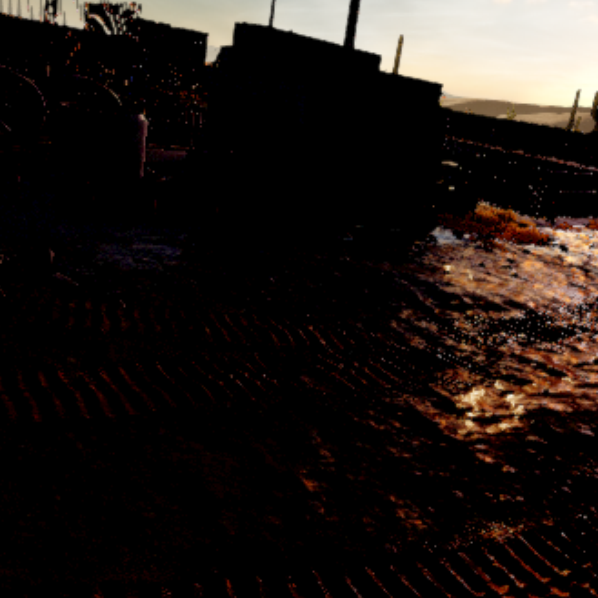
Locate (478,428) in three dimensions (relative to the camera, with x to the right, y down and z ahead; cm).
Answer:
(140, 98, 447)

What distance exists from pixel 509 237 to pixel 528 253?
0.74 m

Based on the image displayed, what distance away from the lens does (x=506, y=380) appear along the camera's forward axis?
17.8ft

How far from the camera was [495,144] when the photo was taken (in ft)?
148

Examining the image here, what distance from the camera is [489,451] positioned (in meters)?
4.17

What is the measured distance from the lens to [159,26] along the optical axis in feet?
143

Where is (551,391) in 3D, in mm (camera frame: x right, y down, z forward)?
(2292, 824, 5147)

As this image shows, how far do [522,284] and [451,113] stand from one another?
4424 centimetres

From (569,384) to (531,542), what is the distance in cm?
218

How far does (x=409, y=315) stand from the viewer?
262 inches

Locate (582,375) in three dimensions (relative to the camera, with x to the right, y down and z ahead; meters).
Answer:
(2.73, 0.72, 5.43)

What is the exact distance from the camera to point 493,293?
7.49 meters

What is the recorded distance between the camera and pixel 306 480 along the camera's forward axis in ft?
12.4

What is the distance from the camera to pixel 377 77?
11.7 m

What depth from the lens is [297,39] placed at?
12350 millimetres
